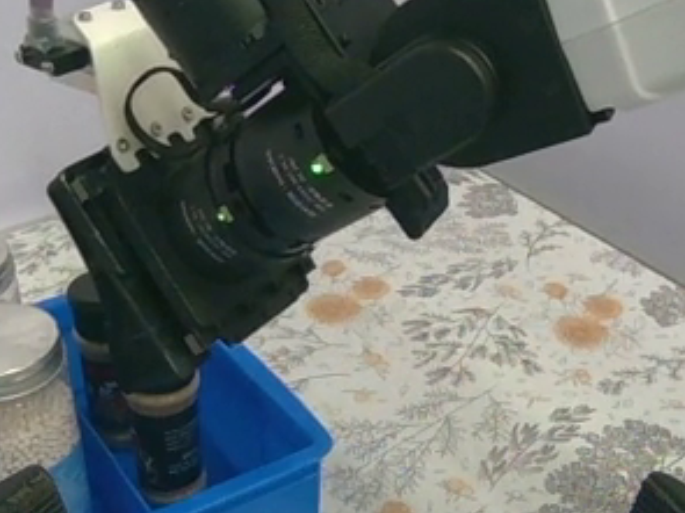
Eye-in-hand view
Measured from the camera, the spot at pixel (551, 175) is 969 mm away.
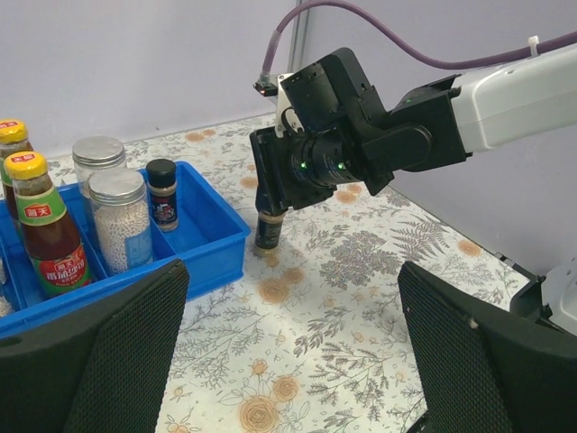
Measured from the camera, the spot at pixel (131, 197) is 420 mm away.
